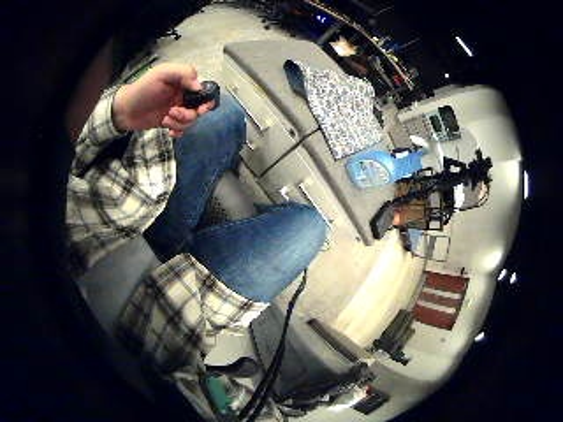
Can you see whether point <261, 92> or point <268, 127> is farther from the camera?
Point <268, 127>
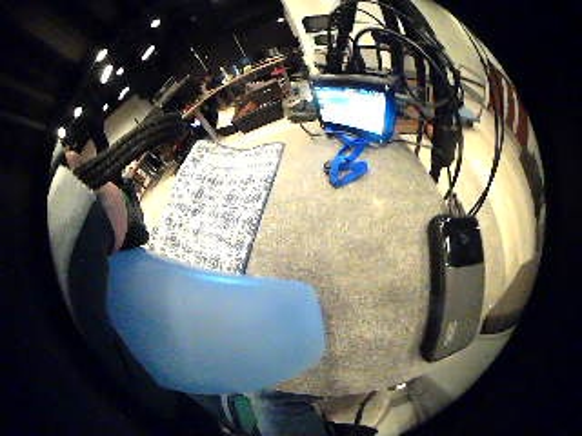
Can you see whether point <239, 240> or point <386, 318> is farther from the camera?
Point <239, 240>
